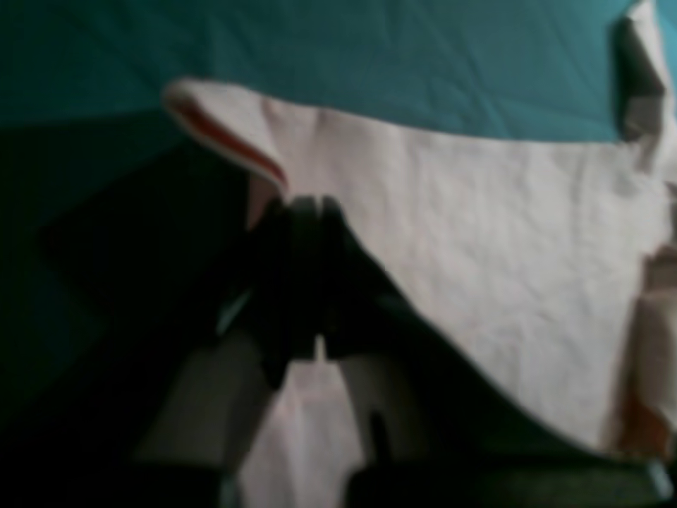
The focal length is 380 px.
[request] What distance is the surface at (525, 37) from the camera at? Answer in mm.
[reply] approx. 294 mm
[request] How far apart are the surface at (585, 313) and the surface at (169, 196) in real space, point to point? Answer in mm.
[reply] approx. 365 mm
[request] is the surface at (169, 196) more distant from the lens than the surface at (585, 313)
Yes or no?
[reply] no
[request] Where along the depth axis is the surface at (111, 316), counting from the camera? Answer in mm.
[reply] approx. 124 mm
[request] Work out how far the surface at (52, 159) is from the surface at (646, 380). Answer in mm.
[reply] approx. 552 mm
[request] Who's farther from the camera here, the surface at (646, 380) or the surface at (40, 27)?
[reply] the surface at (646, 380)
